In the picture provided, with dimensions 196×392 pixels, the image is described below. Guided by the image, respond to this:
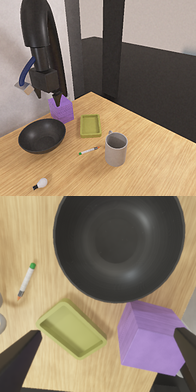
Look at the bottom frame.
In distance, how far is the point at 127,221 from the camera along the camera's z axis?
0.721ft

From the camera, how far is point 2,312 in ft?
1.01

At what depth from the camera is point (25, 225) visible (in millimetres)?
236

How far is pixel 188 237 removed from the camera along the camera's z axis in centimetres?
22.6

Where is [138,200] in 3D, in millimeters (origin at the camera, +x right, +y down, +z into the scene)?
(56, -129, 194)

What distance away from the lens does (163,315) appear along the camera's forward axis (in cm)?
24.8

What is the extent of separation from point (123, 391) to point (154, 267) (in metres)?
0.36

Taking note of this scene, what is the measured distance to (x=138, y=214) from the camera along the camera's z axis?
21.0 centimetres

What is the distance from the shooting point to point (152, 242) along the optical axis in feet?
0.72

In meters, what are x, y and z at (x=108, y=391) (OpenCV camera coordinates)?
(0.032, 0.271, 0.399)

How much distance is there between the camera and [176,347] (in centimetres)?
20.0

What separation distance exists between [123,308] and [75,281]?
0.12 metres

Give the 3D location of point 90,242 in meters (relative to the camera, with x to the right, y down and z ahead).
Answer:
(-0.011, -0.084, 0.235)

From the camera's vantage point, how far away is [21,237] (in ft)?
0.80
